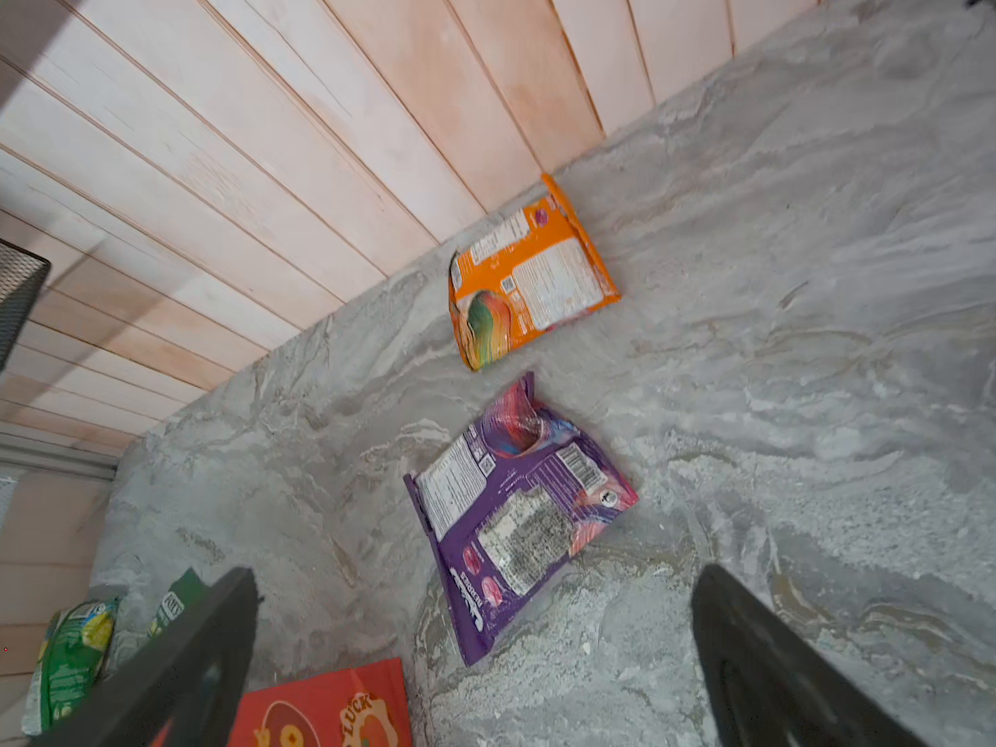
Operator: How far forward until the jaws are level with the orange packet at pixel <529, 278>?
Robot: About 30.8 cm along the axis.
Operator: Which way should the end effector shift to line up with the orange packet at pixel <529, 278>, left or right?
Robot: Looks like right.
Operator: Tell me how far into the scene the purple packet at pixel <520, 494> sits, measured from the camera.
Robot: It's about 32.2 cm away.
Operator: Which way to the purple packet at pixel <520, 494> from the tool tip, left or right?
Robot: Right!
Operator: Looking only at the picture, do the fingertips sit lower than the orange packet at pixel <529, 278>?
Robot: Yes.
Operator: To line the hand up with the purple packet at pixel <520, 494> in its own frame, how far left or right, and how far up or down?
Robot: The gripper should go 3.7 cm right and 15.3 cm down.
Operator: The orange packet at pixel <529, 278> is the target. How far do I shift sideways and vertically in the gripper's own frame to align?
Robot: The sideways and vertical offset from the gripper's axis to the orange packet at pixel <529, 278> is 5.3 cm right and 5.1 cm down.
